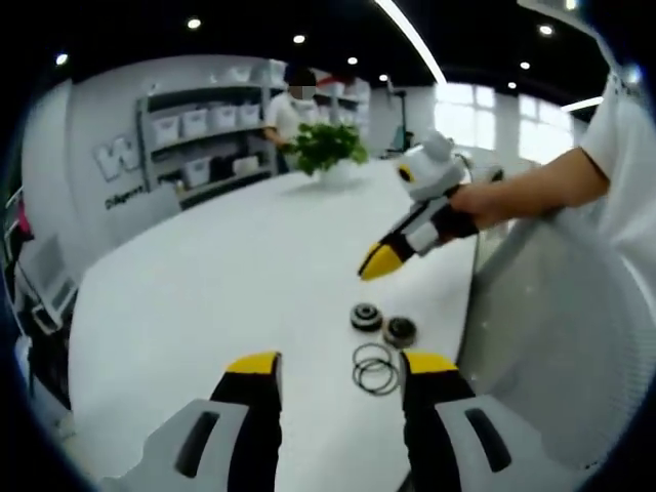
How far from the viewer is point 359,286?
0.351m

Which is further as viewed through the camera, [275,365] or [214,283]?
[214,283]

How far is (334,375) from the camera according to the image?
0.216 m

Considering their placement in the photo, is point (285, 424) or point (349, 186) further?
point (349, 186)

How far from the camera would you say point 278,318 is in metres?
0.300

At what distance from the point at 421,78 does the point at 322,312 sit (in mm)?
5433

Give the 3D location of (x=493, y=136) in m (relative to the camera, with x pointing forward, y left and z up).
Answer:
(3.116, -3.259, 2.374)

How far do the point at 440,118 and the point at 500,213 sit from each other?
4925mm

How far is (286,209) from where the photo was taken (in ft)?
2.373

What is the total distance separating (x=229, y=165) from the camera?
7.028 feet

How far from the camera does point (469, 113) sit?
3213 millimetres

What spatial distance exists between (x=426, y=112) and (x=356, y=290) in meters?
5.064

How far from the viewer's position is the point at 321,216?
632 millimetres

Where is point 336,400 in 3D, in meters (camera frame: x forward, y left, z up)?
(0.189, -0.002, -0.154)

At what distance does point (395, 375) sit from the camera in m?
0.208

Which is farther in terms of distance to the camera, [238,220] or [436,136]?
[238,220]

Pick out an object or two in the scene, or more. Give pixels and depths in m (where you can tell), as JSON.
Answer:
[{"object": "rings", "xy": [374, 366]}, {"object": "person", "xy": [291, 103], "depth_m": 1.464}]

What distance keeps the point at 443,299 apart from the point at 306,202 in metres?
0.604
